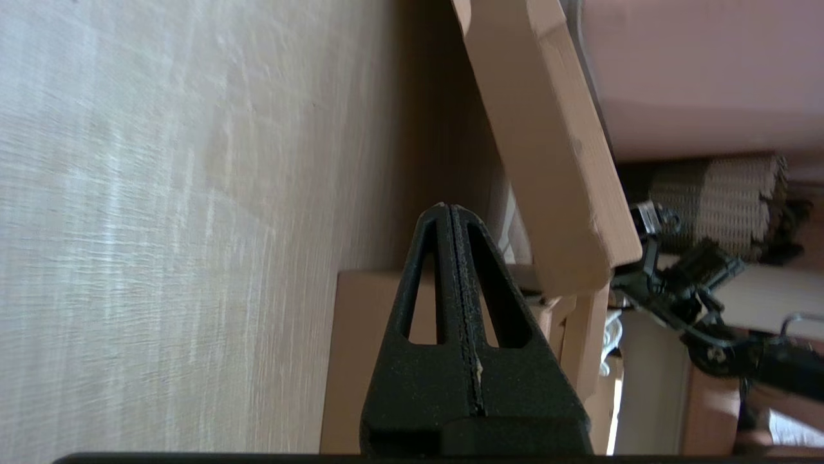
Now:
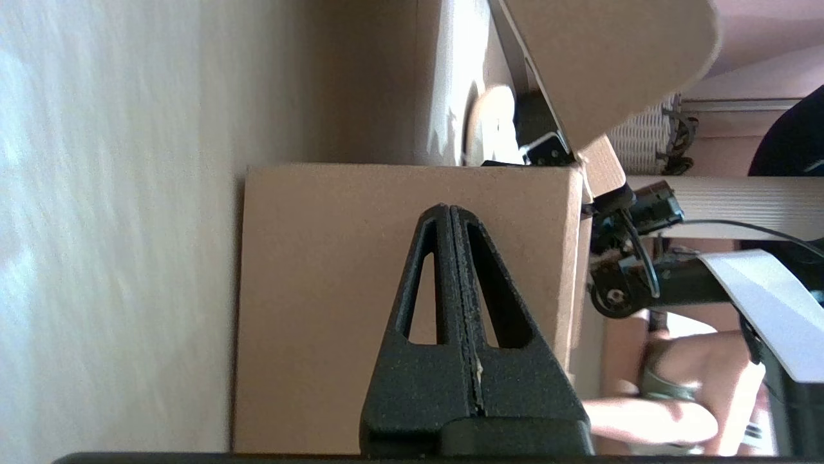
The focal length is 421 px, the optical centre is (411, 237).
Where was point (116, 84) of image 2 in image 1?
[298, 258]
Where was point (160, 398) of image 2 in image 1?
[293, 442]
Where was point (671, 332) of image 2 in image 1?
[773, 437]
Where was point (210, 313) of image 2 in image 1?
[325, 388]
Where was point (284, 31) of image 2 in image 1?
[392, 193]
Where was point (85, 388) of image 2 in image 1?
[263, 432]
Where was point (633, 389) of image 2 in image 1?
out of view
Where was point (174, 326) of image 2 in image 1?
[306, 396]
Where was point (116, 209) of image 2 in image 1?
[288, 329]
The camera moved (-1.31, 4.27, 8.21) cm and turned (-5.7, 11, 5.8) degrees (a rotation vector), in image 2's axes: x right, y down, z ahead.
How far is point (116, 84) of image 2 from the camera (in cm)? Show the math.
Match in image 1: (298, 258)
Lens distortion: small
Corrected for the turn = (298, 258) rotated by (5.7, -11, -5.8) degrees = (207, 232)
Disparity in y = 232 − 84 = 148 px
Pixels from centre = 232 − 237 = -5 px
Depth = (focal length × move down − pixels from centre × move ahead) / disparity = (421 × 4.27 − (-5) × 8.21) / 148 = (1797.67 − (-41.05)) / 148 = 1838.72 / 148 = 12.4 cm
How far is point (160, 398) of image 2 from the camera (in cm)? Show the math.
Match in image 1: (293, 442)
Lens distortion: small
Corrected for the turn = (293, 442) rotated by (5.7, -11, -5.8) degrees = (228, 420)
Disparity in x = 228 − 160 = 68 px
Pixels from centre = 228 − 411 = -183 px
Depth = (focal length × move right − pixels from centre × move ahead) / disparity = (421 × (-1.31) − (-183) × 8.21) / 68 = (-551.51 − (-1502.43)) / 68 = 950.92 / 68 = 14.0 cm
